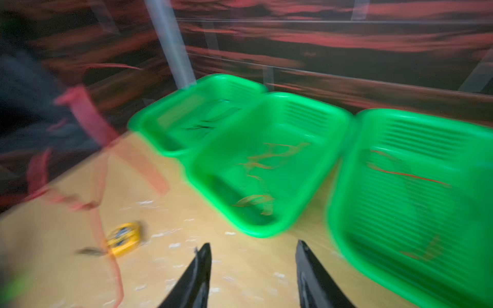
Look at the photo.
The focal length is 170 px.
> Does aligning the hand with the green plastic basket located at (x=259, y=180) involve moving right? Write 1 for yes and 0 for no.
1
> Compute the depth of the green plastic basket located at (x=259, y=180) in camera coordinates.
43.3 cm
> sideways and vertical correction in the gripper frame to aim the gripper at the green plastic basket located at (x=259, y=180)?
right by 2.3 cm, then down by 16.7 cm
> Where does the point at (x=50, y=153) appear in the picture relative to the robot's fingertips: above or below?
above
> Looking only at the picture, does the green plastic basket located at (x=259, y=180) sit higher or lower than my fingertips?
higher
